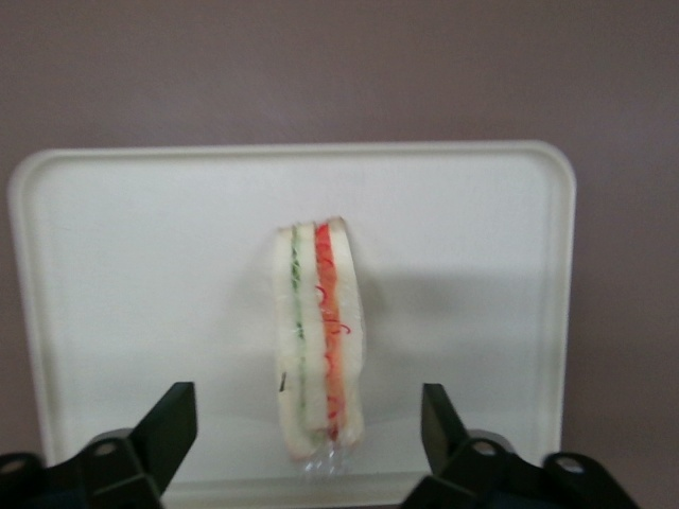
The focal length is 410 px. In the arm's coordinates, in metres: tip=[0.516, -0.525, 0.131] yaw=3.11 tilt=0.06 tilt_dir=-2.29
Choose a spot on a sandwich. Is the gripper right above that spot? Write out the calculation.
Sandwich: pixel (315, 340)
Spot straight below the gripper: (315, 344)
Offset right in the picture ≈ 0.000 m
Offset up in the picture ≈ 0.001 m
Picture right, in the arm's axes = (cos(yaw), sin(yaw)) = (cos(3.11), sin(3.11)) = (-1.000, 0.032)
Picture up, in the arm's axes = (-sin(yaw), cos(yaw)) = (-0.032, -1.000)
Move = offset right · picture right + offset up · picture up = 0.000 · (-1.000, 0.032) + 0.001 · (-0.032, -1.000) = (0.000, -0.001) m
Target = tip + move = (0.516, -0.525) + (0.000, -0.001) = (0.516, -0.526) m
Length of the move = √(0.000² + (-0.001)²) = 0.001 m
Lined up (within 0.02 m)? 0.001 < 0.02, so yes
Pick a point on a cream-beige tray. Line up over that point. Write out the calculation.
Cream-beige tray: pixel (138, 276)
Spot straight below the gripper: (315, 344)
Offset right in the picture ≈ -0.124 m
Offset up in the picture ≈ 0.027 m
Picture right, in the arm's axes = (cos(yaw), sin(yaw)) = (cos(3.11), sin(3.11)) = (-1.000, 0.032)
Picture up, in the arm's axes = (-sin(yaw), cos(yaw)) = (-0.032, -1.000)
Move = offset right · picture right + offset up · picture up = -0.124 · (-1.000, 0.032) + 0.027 · (-0.032, -1.000) = (0.123, -0.031) m
Target = tip + move = (0.516, -0.525) + (0.123, -0.031) = (0.639, -0.556) m
Length of the move = √(0.123² + (-0.031)²) = 0.127 m
Lined up to begin with (within 0.02 m)? 0.127 ≥ 0.02, so no
